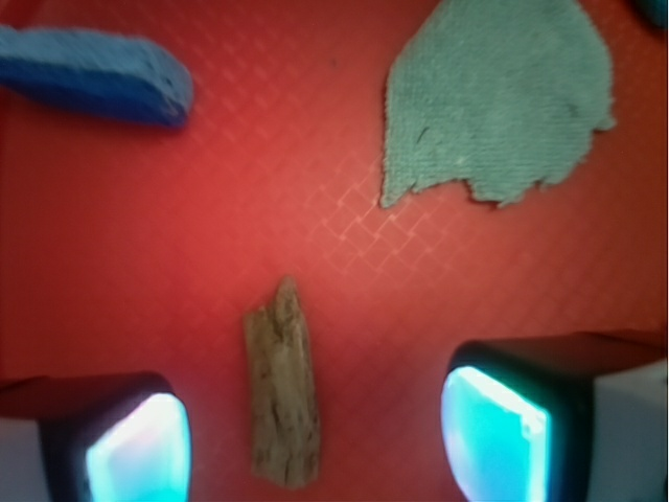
Q: distance between pixel (429, 225) and the wood chip at (282, 397)?
Answer: Estimated: 2.9 in.
Please tell me the depth of the wood chip at (282, 397) as seen from the camera.
Answer: About 4.0 in from the camera.
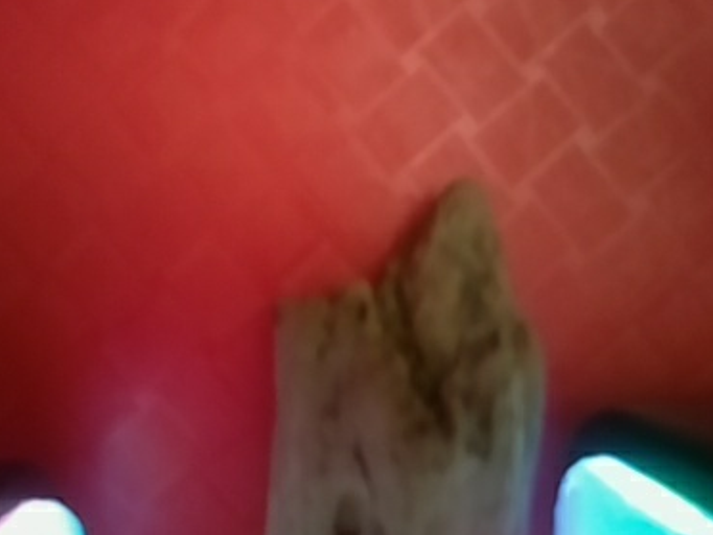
Q: distance between pixel (643, 45) and pixel (56, 192)?
Answer: Estimated: 2.4 in.
Please tell me the depth of pixel (416, 146) as seen from the camera.
Answer: About 2.5 in from the camera.
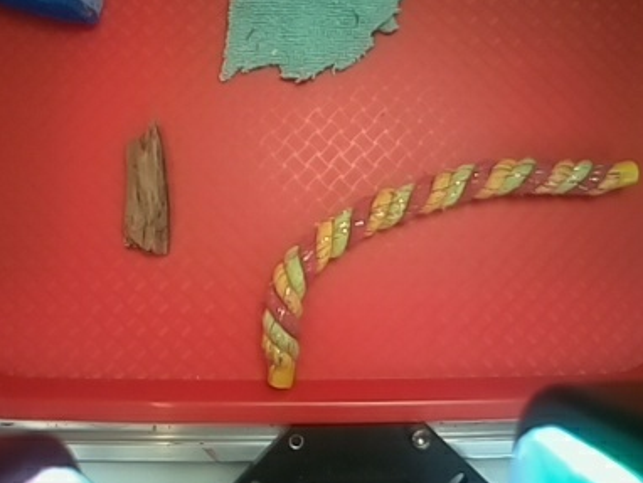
Q: distance between pixel (446, 366) and the red tray at (302, 392)?
Answer: Estimated: 2.9 in.
Please tell me the depth of pixel (475, 305) as seen from the camera.
Answer: About 11.1 in from the camera.
